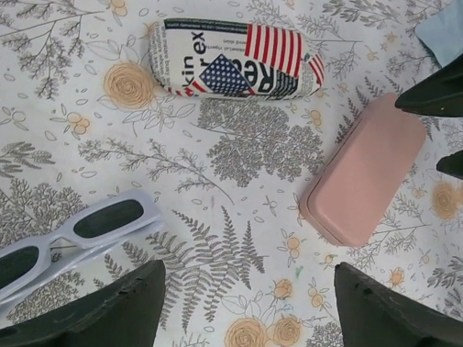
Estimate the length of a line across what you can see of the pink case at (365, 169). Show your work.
Actual size ≈ 7.3 cm
Edges: (337, 151), (396, 190)
Size in the image = √((396 - 337)² + (190 - 151)²) = 71 px
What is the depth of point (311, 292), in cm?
34.5
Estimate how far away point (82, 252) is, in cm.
26.2
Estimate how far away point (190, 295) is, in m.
0.300
